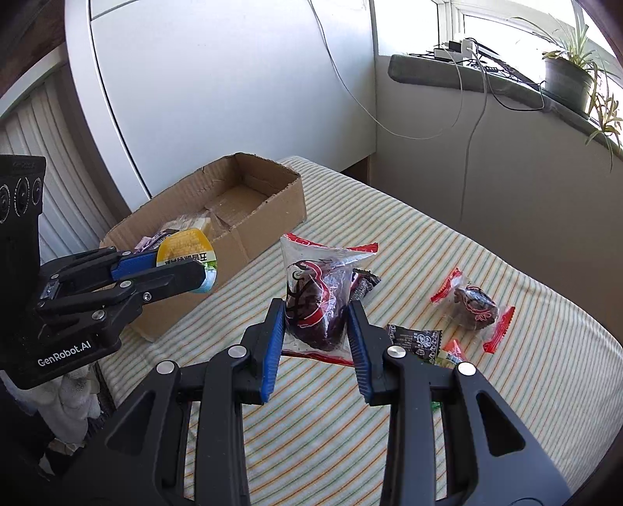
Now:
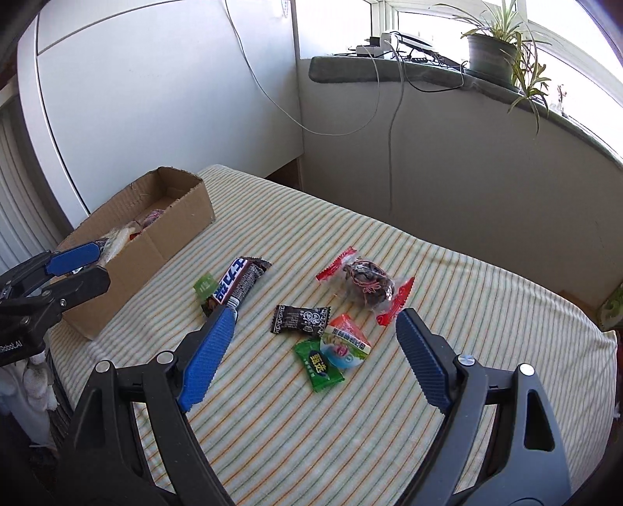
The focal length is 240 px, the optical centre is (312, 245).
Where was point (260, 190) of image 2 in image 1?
[353, 191]
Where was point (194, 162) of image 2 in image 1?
[271, 150]
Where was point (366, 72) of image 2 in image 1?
[447, 78]
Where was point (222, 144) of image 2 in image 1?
[300, 135]
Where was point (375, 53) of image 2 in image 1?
[454, 58]
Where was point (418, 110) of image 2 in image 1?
[499, 125]
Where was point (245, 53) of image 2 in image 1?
[327, 42]
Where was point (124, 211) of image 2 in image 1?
[194, 197]
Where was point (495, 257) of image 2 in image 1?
[550, 281]
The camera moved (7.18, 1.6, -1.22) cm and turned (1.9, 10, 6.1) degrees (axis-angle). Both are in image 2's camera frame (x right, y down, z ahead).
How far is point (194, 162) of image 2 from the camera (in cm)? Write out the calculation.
Match in image 1: (271, 150)
Lens distortion: too large to triangulate
Depth: about 44.7 cm
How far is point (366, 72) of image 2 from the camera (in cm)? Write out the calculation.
Match in image 1: (447, 78)
Lens distortion: too large to triangulate
Depth: about 45.1 cm
